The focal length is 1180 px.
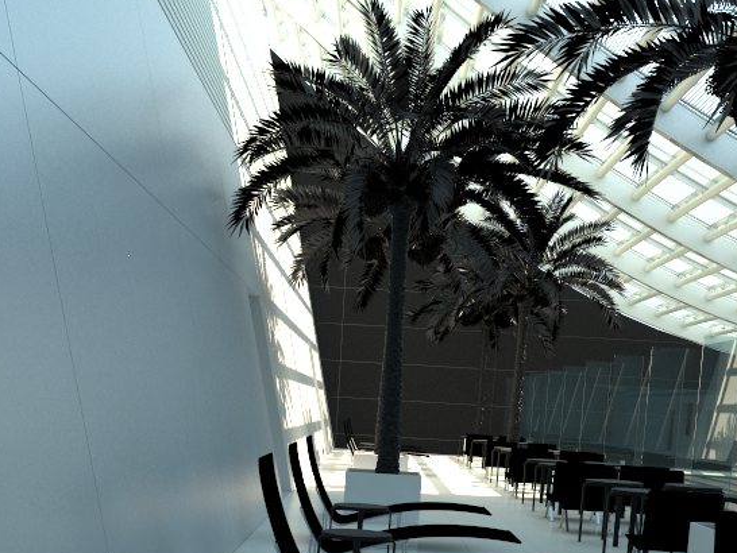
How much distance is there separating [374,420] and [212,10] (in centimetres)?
2174

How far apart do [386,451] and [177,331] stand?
19.2 feet

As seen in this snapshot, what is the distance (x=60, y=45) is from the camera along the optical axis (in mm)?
7965

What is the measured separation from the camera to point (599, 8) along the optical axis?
1048cm

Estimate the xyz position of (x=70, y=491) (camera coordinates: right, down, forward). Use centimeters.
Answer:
(-153, 108, 594)

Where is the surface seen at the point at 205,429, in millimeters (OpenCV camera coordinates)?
(-1534, 1416, 11063)

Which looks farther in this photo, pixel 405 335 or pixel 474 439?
pixel 405 335

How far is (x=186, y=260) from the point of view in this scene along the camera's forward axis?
11959 millimetres

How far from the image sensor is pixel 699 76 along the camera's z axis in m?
20.0

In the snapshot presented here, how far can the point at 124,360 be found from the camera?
7970 millimetres

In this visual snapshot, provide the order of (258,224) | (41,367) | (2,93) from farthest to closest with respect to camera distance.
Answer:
(258,224) → (2,93) → (41,367)

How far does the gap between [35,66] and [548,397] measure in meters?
23.5

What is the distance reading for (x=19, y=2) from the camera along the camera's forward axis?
7.10 m

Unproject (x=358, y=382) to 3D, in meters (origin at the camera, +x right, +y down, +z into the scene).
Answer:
(-0.34, 3.56, 40.44)

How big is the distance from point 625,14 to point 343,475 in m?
16.0

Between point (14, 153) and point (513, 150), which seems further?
point (513, 150)

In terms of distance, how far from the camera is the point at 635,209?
2818 centimetres

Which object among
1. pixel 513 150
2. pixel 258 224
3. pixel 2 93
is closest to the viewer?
pixel 2 93

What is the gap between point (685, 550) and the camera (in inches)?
442

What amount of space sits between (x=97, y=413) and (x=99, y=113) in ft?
9.01

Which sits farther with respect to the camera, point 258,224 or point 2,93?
point 258,224

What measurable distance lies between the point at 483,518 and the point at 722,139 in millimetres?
9159

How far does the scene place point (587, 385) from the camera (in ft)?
77.9
